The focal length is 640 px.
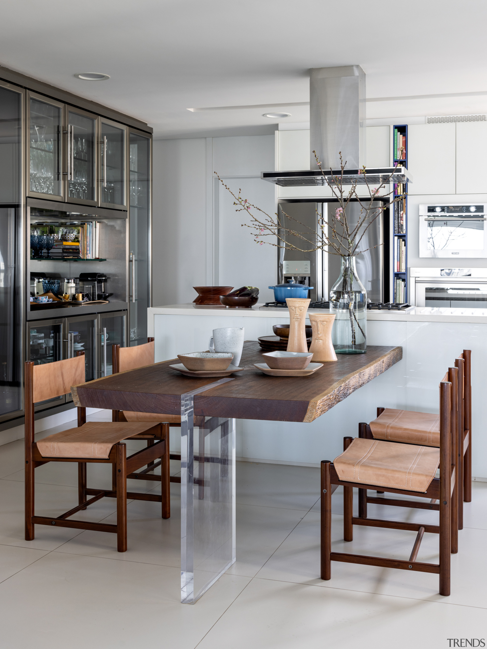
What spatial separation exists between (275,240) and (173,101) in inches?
68.7

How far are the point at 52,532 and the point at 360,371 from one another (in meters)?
1.42

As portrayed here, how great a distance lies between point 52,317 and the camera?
14.6 feet

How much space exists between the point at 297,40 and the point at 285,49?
0.52 ft

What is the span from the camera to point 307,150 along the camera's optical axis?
554 cm

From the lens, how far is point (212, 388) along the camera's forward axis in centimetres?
204

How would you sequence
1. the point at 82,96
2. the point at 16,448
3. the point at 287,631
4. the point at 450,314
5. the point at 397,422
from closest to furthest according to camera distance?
the point at 287,631, the point at 397,422, the point at 450,314, the point at 16,448, the point at 82,96

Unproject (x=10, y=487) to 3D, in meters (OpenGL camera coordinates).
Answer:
(-1.16, -0.81, -3.19)

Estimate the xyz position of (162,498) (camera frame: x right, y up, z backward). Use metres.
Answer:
(-0.35, -0.75, -2.77)

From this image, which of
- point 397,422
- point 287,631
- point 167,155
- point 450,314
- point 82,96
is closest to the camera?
point 287,631

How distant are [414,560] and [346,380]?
0.65 meters

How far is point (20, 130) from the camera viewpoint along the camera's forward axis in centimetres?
408

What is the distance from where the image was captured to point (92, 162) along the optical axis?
4887 mm

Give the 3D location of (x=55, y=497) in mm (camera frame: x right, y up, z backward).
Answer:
(-896, -824, -3045)

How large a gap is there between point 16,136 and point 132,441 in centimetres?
207

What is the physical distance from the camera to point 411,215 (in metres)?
5.41

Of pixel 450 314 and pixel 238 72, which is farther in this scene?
pixel 238 72

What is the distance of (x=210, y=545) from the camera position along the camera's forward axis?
7.08 ft

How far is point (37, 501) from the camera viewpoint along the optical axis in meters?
2.99

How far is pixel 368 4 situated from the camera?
10.1ft

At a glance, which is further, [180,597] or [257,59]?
[257,59]

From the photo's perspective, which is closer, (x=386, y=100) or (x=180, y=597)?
(x=180, y=597)

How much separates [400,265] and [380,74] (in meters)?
1.75
